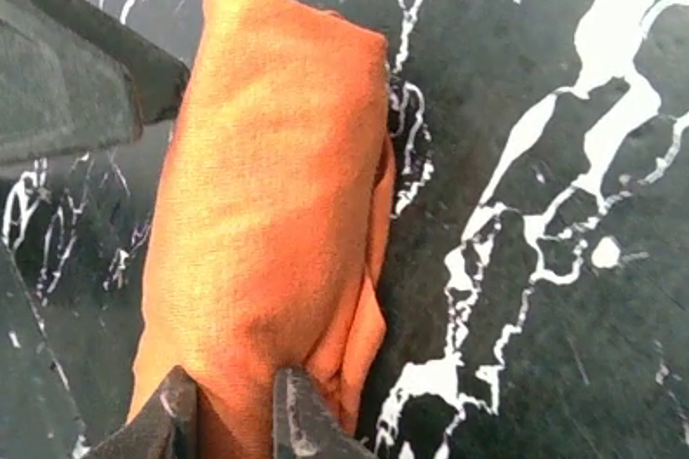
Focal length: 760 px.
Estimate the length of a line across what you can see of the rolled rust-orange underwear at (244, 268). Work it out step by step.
Actual size ≈ 4.5 cm
Opposite edges: (148, 255), (375, 287)
Size in the image = √((375 − 148)² + (287 − 255)²) = 229 px
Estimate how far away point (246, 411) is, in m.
0.13
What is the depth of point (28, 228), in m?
0.30
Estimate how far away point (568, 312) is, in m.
0.12
